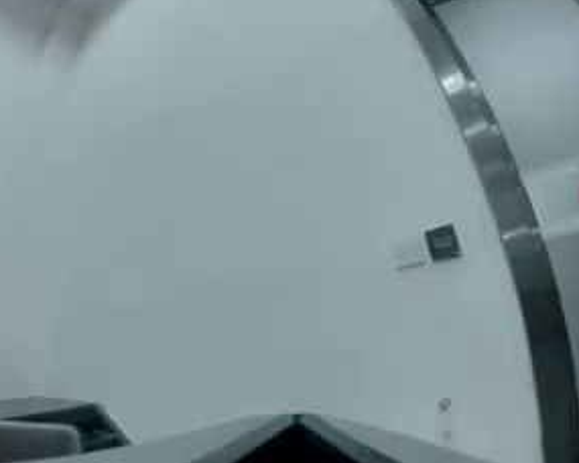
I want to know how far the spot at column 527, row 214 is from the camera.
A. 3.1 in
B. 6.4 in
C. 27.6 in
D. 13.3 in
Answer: C. 27.6 in
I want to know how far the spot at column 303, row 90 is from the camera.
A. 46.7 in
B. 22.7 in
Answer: A. 46.7 in
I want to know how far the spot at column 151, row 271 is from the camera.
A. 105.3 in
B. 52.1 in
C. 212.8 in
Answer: B. 52.1 in
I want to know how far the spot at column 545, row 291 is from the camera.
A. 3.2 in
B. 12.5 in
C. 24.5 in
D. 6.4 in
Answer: C. 24.5 in
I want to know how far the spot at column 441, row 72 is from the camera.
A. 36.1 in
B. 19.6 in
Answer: A. 36.1 in
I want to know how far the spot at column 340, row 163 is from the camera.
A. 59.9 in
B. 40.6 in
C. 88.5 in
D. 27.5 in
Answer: B. 40.6 in
